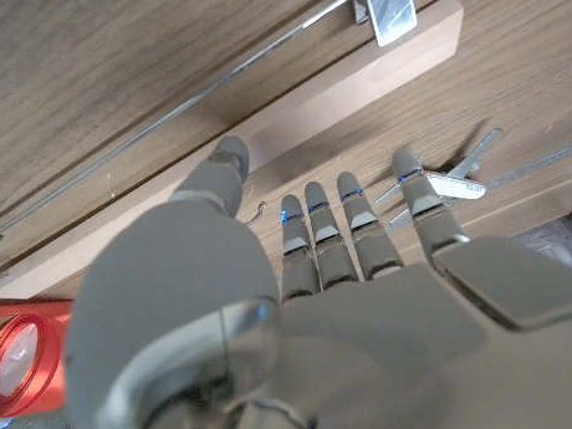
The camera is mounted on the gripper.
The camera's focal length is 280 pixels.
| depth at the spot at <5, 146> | 5.8 in |
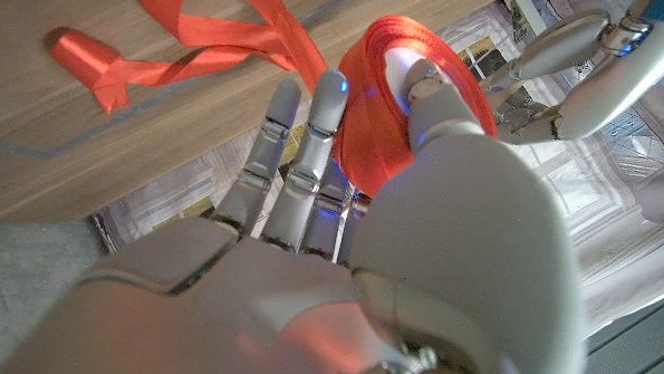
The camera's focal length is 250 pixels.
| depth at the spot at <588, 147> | 25.5 in |
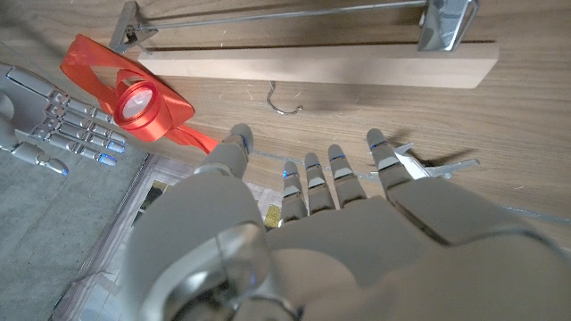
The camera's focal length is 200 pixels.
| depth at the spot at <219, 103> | 12.6 in |
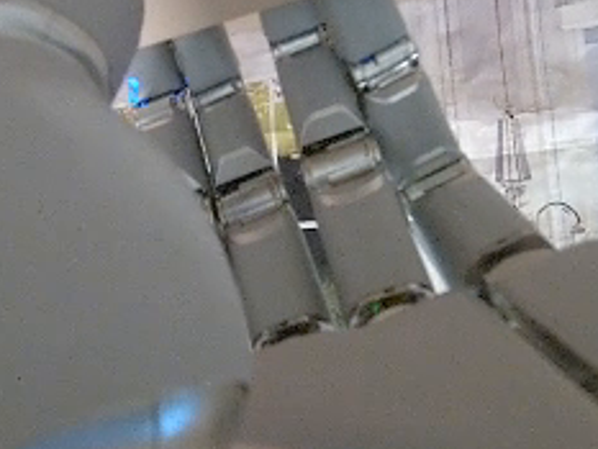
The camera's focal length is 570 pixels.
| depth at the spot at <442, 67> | 19.5 in |
